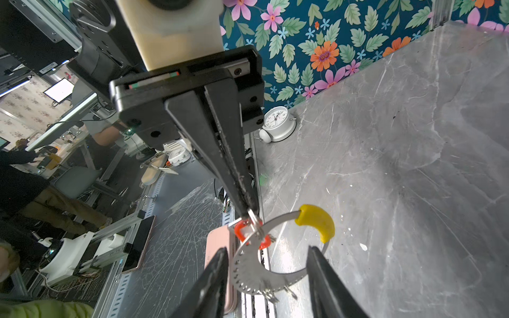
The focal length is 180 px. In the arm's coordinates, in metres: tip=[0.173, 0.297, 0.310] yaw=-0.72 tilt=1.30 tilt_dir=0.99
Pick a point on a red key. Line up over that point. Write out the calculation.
Red key: pixel (238, 228)
Going straight down, the gripper lands at: (346, 316)
Error right in the picture ≈ -0.019 m
Error up in the picture ≈ 0.018 m
Picture right, in the arm's axes = (cos(yaw), sin(yaw)) = (cos(-0.72), sin(-0.72)) = (0.752, -0.659)
Picture up, in the arm's axes = (-sin(yaw), cos(yaw)) = (0.659, 0.752)
Move = error right · picture right + error up · picture up = -0.019 · (0.752, -0.659) + 0.018 · (0.659, 0.752) = (-0.002, 0.026) m
Target = tip + move = (0.173, 0.297) + (-0.002, 0.026) = (0.171, 0.323) m
Length of the move = √((-0.002)² + 0.026²) = 0.026 m
Lined up before the move (within 0.02 m)? 0.026 ≥ 0.02, so no
